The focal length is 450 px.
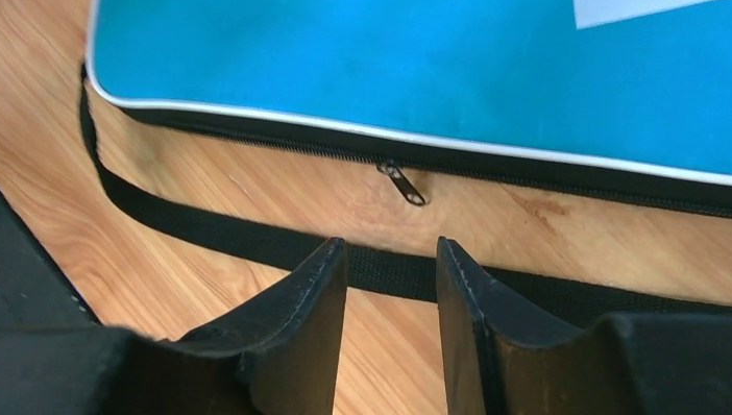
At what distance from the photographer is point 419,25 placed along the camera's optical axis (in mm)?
157

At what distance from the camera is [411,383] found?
0.637 ft

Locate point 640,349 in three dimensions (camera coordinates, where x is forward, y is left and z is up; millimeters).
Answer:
(32, -21, -11)

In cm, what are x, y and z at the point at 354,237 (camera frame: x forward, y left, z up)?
(20.4, 0.5, -1.3)

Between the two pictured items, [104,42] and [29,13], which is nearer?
[104,42]

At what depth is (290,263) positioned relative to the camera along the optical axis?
213 mm

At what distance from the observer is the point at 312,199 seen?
21.2 cm

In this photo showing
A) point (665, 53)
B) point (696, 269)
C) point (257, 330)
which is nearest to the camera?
point (257, 330)

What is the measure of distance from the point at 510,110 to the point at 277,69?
0.092m

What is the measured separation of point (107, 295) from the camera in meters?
0.260

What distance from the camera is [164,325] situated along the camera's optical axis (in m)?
0.245

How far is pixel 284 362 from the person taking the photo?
0.069 m

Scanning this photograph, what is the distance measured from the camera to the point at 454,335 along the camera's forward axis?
10.3cm

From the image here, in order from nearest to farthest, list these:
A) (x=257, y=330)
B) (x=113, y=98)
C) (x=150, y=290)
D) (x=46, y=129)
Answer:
1. (x=257, y=330)
2. (x=113, y=98)
3. (x=150, y=290)
4. (x=46, y=129)

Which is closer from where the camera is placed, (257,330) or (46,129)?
(257,330)

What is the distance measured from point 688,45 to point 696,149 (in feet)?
0.103

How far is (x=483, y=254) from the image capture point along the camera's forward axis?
7.19 inches

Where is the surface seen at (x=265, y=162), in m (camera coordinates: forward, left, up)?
(0.222, 0.049, 0.022)

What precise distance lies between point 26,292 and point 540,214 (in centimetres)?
29.8

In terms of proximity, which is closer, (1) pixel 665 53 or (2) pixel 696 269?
(1) pixel 665 53

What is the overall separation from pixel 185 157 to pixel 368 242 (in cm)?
11.2

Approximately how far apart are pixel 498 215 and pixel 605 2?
8.5 centimetres

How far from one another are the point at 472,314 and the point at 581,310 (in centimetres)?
10.7
